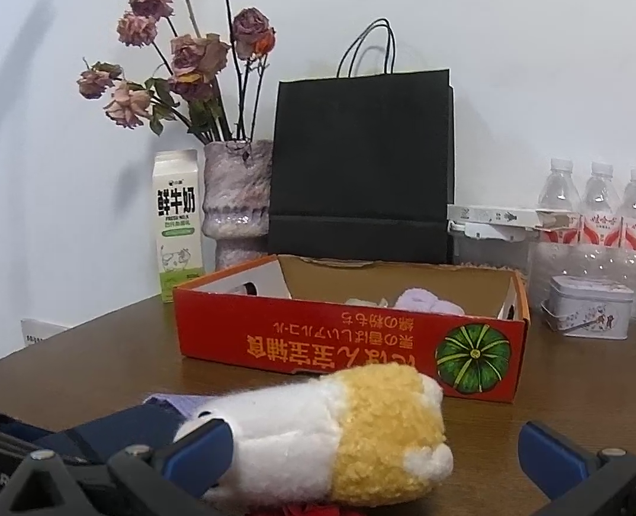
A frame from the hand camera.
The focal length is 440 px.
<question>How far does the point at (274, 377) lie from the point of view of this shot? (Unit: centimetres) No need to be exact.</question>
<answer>38 centimetres, roughly.</answer>
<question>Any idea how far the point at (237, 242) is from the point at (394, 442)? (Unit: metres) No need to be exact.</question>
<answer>That's roughly 0.54 metres.</answer>
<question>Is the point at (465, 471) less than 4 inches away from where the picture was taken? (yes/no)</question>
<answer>No</answer>
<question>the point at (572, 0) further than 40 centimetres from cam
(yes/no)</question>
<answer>Yes</answer>
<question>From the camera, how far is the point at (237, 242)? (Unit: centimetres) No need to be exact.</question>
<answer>I'd say 66 centimetres.</answer>
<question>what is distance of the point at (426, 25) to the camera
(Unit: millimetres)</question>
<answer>I'd estimate 619 millimetres.</answer>
